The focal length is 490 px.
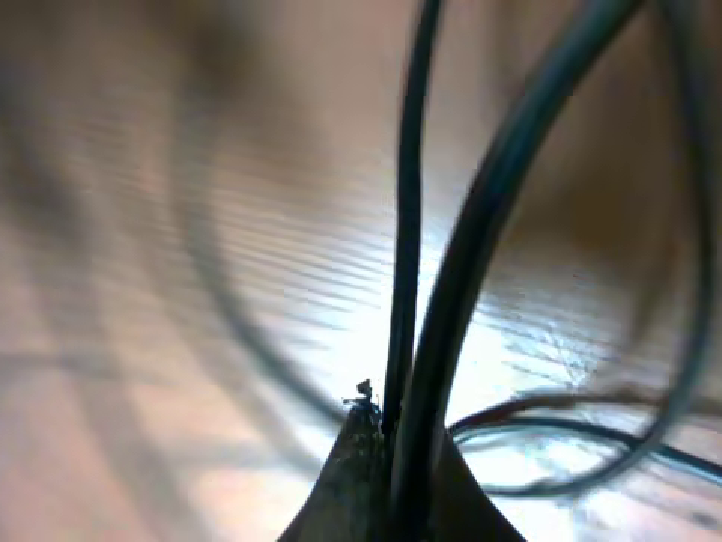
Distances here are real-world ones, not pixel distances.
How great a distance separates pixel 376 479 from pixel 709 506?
4.36 inches

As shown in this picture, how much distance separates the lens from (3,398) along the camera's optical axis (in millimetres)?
234

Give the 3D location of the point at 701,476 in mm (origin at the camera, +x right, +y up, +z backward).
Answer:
(89, -53, -123)

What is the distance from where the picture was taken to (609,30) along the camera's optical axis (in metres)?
0.11

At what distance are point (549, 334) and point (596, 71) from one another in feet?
0.22

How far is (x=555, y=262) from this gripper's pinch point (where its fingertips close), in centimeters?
6.8

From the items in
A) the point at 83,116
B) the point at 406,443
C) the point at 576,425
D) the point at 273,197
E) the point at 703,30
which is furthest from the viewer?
the point at 83,116

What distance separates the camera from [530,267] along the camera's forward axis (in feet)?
0.42

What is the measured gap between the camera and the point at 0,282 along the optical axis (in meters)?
0.22

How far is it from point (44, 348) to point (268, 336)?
4.60 inches

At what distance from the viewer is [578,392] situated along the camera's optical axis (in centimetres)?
13.1

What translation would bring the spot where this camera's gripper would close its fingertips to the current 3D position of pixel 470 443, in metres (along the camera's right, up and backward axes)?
(0.030, -0.018, -0.052)

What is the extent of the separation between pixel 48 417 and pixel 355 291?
0.554ft

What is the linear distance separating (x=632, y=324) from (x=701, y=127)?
0.162 feet

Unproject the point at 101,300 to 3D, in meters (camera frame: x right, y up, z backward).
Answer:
(-0.102, -0.012, -0.195)

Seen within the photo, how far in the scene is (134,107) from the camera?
0.556 feet

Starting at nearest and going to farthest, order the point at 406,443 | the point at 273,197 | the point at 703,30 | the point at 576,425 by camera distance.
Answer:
the point at 406,443
the point at 703,30
the point at 576,425
the point at 273,197

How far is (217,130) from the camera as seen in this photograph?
6.23 inches

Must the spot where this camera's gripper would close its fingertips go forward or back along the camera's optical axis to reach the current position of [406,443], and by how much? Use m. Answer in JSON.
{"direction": "back", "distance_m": 0.019}

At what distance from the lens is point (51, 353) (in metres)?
0.21

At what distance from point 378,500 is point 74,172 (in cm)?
17.9

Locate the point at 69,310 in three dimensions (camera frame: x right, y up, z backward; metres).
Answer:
(-0.119, -0.016, -0.203)

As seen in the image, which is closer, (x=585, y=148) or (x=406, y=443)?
(x=406, y=443)

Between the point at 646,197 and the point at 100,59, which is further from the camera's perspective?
the point at 100,59

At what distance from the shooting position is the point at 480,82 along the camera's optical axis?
4.91 inches

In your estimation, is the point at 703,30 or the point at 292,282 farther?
the point at 292,282

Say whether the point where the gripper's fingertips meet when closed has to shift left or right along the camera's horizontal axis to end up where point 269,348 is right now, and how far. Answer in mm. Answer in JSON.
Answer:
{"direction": "left", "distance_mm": 34}
